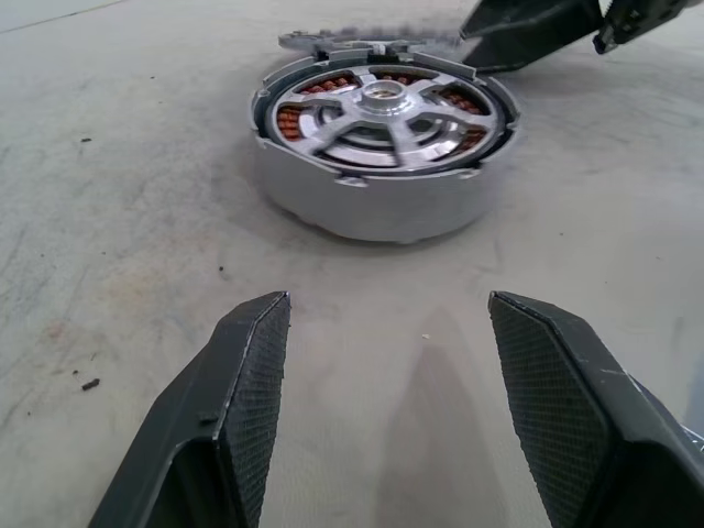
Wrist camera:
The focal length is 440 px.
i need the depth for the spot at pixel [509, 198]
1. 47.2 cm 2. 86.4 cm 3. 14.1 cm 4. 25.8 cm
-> 3
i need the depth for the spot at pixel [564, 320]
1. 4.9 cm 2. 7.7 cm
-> 2
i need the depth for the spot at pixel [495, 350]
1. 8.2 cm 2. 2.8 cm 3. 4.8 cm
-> 1
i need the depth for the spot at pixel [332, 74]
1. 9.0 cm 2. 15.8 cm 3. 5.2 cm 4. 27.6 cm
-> 2
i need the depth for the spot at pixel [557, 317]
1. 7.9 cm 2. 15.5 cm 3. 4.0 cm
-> 1
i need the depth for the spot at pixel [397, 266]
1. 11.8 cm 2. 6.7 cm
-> 1
